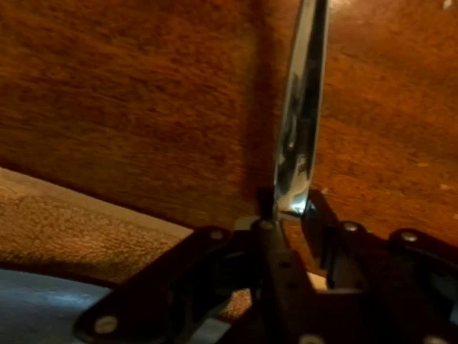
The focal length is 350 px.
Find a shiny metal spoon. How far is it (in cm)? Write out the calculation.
Location: (296, 142)
Opposite edges: (283, 106), (319, 111)
Size in pixels = sqrt((319 - 283)**2 + (111 - 106)**2) = 36 px
Real size ~ 1.4 cm
Distance = focal length * real size / size in pixels = 350 * 1.4 / 36 = 13.6 cm
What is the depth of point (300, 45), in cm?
13.2
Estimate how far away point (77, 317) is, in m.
0.175
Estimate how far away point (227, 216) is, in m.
0.184
